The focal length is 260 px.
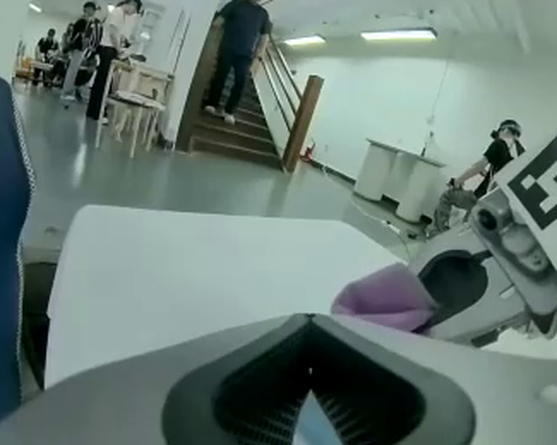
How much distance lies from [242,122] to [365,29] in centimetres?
224.8

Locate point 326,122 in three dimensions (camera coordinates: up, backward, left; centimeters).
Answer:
(156.7, -378.6, -74.0)

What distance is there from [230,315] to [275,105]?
3.570 meters

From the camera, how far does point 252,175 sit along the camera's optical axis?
2.452m

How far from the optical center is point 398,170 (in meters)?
2.874

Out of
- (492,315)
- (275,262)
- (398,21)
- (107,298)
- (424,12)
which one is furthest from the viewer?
(398,21)

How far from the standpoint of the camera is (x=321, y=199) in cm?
243.8

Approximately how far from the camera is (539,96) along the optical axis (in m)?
1.643

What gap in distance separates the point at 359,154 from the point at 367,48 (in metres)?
1.655

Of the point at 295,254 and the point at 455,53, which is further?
the point at 455,53

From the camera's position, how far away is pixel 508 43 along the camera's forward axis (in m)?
1.759

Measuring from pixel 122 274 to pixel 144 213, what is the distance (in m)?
0.153

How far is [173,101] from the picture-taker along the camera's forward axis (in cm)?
227.2

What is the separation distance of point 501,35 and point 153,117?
378.6 cm

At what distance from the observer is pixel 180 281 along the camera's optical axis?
301 millimetres

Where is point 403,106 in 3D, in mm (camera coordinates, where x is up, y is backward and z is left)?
(1458, -2843, -1590)

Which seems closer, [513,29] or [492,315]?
[492,315]

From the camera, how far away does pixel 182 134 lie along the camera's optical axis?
2.339m

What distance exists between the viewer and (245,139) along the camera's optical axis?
9.942ft

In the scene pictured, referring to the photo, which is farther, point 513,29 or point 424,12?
point 424,12

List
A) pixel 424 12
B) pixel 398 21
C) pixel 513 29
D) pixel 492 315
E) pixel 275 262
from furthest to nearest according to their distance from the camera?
pixel 398 21 > pixel 424 12 > pixel 513 29 > pixel 275 262 > pixel 492 315

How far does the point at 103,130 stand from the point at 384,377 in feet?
9.503

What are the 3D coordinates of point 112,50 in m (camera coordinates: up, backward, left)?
(1.797, -2.217, 1.876)
